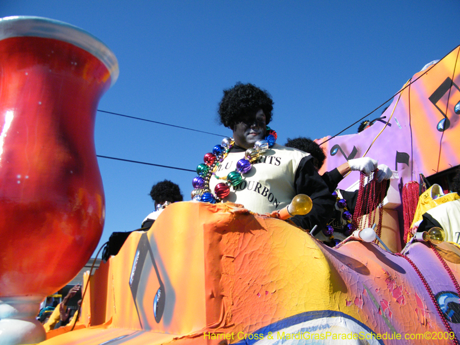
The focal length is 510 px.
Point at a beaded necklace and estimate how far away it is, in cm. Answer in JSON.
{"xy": [232, 176], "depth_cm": 237.0}
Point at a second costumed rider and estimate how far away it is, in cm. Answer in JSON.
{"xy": [259, 163], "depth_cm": 240.1}
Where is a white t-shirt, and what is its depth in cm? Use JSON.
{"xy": [263, 179], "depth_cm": 231.0}
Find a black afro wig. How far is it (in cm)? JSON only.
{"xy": [244, 103], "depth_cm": 273.8}
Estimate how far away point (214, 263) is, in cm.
149.1
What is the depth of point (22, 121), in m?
1.721
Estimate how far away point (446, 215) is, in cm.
311.5
